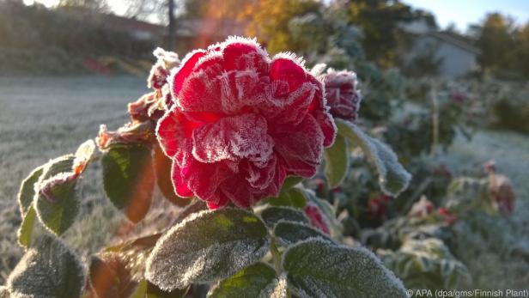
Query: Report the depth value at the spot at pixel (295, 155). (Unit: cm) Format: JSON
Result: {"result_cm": 26.9}
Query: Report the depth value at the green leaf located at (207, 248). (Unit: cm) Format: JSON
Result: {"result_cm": 27.0}
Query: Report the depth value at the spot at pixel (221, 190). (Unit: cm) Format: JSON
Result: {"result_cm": 27.3}
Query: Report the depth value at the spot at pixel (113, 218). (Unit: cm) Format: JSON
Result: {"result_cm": 35.1}
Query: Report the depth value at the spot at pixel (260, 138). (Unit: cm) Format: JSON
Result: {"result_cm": 26.3}
